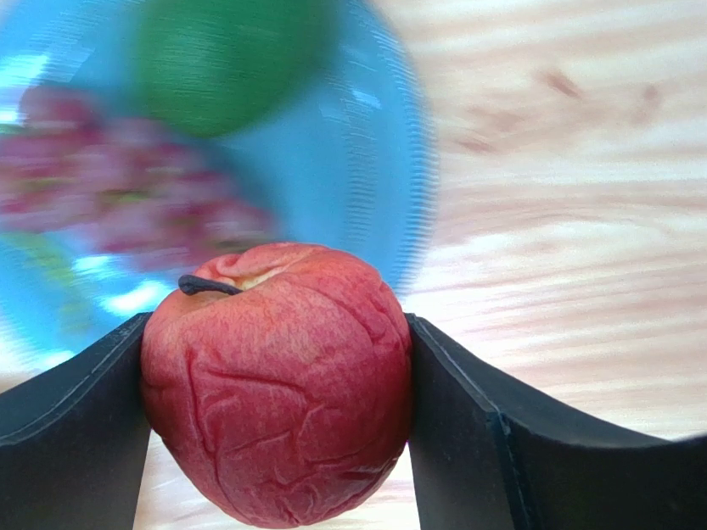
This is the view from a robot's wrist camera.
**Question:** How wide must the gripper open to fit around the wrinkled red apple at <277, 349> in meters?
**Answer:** 0.058

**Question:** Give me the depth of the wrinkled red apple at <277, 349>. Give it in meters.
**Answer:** 0.108

